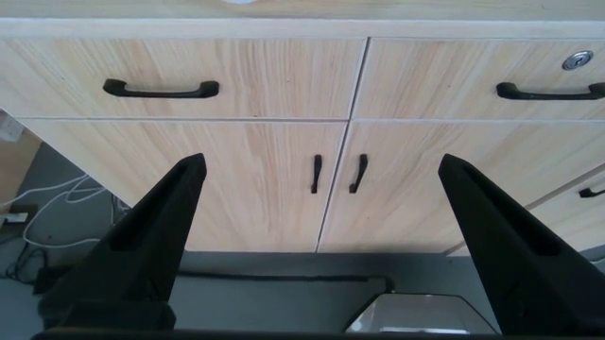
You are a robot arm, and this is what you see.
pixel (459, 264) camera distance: 108.4 cm
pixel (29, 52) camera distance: 32.6 cm
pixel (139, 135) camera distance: 45.6 cm
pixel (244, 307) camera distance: 99.4 cm
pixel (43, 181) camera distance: 116.4 cm
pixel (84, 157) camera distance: 50.7 cm
